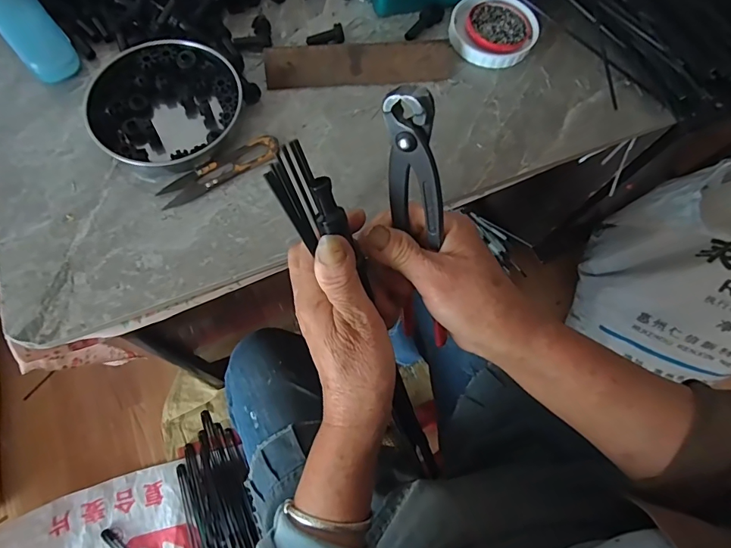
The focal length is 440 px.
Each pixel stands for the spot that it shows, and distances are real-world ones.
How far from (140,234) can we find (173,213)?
0.111 feet

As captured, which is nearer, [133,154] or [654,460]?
[654,460]

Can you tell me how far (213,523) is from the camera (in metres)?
0.945

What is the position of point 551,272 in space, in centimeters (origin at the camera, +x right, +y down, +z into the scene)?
(49.2, -0.5, 122.2)

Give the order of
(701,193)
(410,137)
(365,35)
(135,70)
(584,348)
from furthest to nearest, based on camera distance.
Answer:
(701,193), (365,35), (135,70), (584,348), (410,137)

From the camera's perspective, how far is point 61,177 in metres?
0.381

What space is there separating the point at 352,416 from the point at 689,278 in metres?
0.959

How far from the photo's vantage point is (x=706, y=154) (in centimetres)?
114.1

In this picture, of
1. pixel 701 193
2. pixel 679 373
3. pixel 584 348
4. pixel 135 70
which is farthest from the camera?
pixel 679 373

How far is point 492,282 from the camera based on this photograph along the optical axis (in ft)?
0.886

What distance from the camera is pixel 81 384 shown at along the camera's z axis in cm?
101.8

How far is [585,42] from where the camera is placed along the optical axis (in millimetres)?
475

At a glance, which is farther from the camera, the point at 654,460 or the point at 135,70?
the point at 135,70

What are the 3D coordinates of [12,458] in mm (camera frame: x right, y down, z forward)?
(-831, 434, 953)

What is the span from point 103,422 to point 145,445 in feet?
0.391

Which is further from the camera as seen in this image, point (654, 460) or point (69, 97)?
point (69, 97)

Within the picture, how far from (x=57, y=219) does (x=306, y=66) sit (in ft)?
0.895

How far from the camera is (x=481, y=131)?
43.6cm

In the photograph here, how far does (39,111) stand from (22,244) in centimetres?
14.6

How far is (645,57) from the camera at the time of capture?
0.443m

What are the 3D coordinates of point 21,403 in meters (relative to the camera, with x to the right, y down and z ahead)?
(-0.841, 0.318, 0.991)

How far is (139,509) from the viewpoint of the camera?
3.130ft

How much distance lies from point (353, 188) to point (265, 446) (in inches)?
12.11
